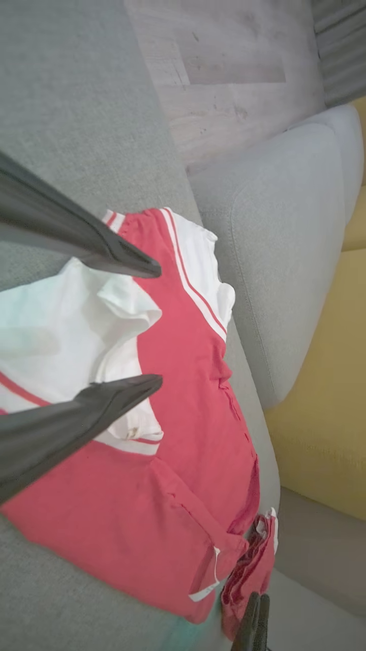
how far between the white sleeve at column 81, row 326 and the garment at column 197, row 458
Around 0.193 m
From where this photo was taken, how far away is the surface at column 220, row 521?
Around 0.301 m
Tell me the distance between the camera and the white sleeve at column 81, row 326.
Around 0.145 m
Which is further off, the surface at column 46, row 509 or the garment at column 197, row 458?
The garment at column 197, row 458
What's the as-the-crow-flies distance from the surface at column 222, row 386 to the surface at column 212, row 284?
Around 0.118 m
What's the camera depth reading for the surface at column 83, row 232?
Around 0.068 m
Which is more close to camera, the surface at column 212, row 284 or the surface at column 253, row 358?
The surface at column 212, row 284
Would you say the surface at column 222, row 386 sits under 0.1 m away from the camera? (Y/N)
N
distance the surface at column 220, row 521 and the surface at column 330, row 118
Around 1.686 m
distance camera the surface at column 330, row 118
Around 1.166 m
